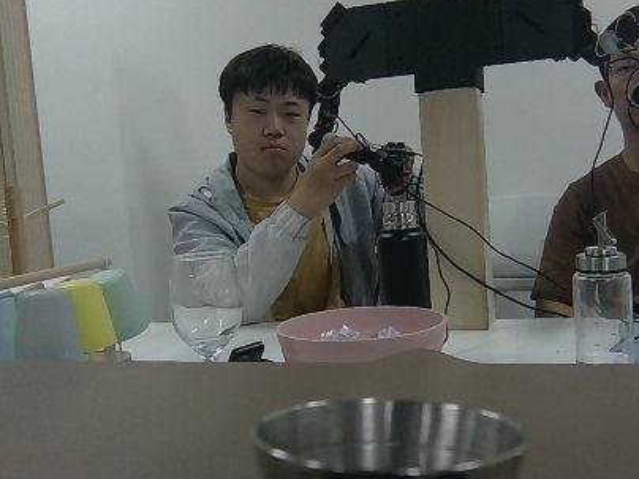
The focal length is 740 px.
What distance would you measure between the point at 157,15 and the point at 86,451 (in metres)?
2.54

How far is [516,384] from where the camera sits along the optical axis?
1.754 feet

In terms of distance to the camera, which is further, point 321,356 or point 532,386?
point 321,356

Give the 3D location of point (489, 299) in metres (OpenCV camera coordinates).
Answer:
(0.281, 0.099, 1.207)

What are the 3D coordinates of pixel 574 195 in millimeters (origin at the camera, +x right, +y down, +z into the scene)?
(548, -95, 1562)

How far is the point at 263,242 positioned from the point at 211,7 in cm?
159.0

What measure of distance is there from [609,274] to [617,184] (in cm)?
82.5

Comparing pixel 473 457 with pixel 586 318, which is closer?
pixel 473 457

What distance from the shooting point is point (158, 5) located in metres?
2.76

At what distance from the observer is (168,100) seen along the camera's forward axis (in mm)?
2787

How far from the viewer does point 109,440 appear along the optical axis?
1.593 ft

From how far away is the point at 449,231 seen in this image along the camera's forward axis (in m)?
1.20

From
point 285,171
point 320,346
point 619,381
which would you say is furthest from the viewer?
point 285,171

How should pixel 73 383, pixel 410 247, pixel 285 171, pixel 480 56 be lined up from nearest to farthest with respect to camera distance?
pixel 73 383, pixel 410 247, pixel 480 56, pixel 285 171

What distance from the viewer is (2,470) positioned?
449 mm

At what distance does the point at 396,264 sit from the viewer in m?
1.00

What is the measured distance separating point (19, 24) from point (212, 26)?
2.310 feet

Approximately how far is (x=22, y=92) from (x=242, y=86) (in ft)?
3.73

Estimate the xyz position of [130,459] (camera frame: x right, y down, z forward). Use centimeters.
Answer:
(-11.5, 13.3, 44.9)

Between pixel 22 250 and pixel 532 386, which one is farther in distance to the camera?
pixel 22 250

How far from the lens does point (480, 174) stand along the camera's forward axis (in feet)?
3.91

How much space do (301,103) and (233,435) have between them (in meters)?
0.99

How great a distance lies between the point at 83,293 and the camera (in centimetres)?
89.5
